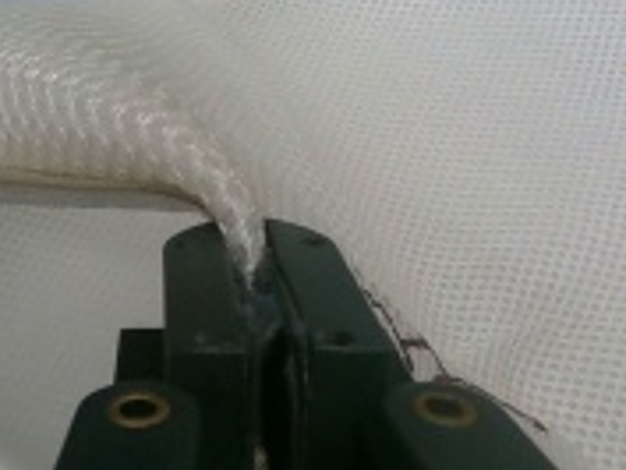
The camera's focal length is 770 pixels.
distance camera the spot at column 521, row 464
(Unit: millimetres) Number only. 68
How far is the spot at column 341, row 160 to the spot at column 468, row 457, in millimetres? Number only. 222
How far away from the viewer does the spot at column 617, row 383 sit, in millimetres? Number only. 249
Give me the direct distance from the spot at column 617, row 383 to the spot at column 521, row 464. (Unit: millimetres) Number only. 196
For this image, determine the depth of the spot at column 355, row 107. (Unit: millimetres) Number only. 298
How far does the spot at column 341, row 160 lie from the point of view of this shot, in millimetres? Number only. 285
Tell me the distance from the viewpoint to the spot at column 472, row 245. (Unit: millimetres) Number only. 270
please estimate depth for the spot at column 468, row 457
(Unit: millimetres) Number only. 68
